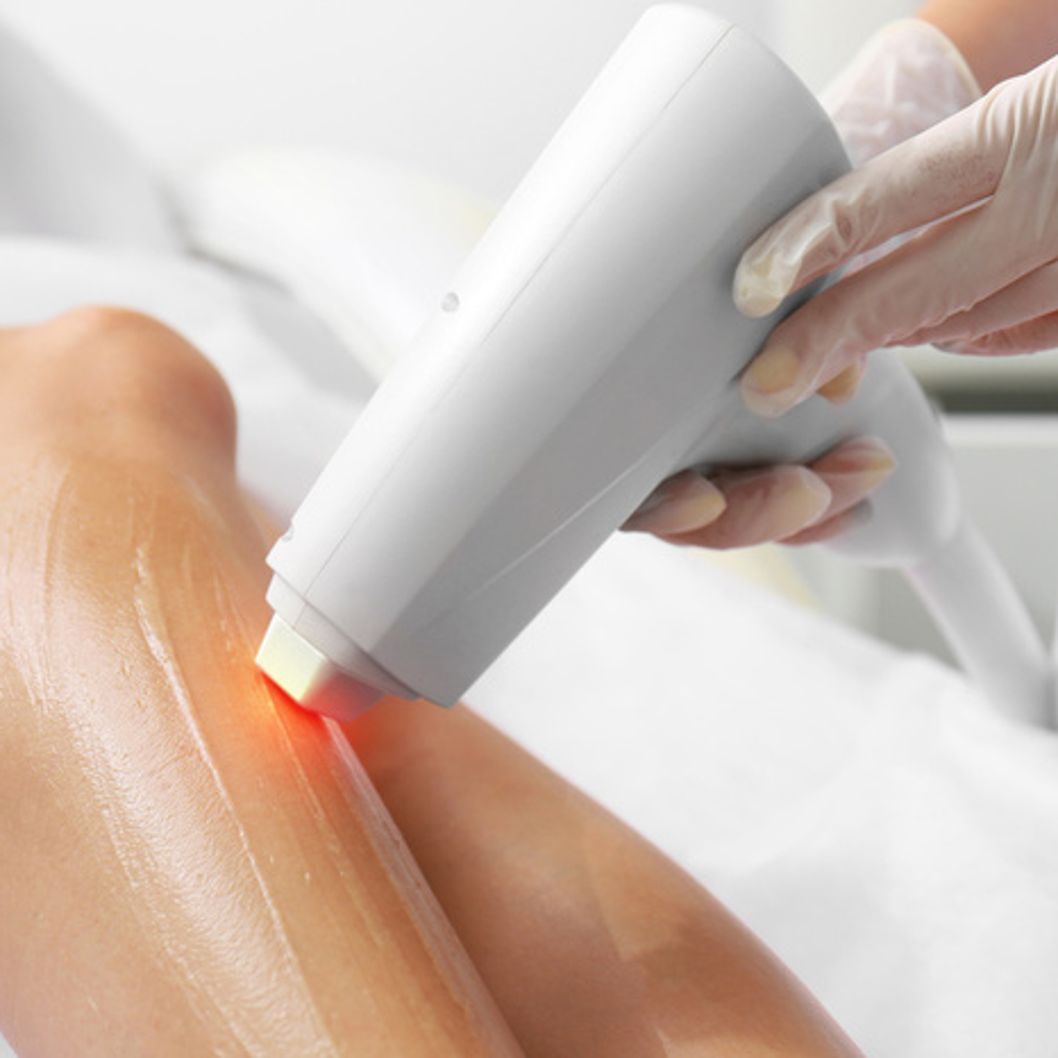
(1) Please verify whether the lens is less than 120 centimetres from the white latex glove at (852,468). Answer yes or no.
Solution: yes
(2) Farther one, the point at (1020,788) or the point at (271,700)?
Solution: the point at (1020,788)
(3) Give me the direct distance from the glowing laser tip at (312,675) to the white latex glove at (852,468).
Solution: 18.0 centimetres
(4) Estimate the camera's range to the glowing laser tip at (312,675).
Solution: 50.3 centimetres
(5) Camera-to-point at (210,866) range?
Solution: 46.7 centimetres
(6) Give me the range from the camera to the point at (702,841).
Solution: 66.9 centimetres
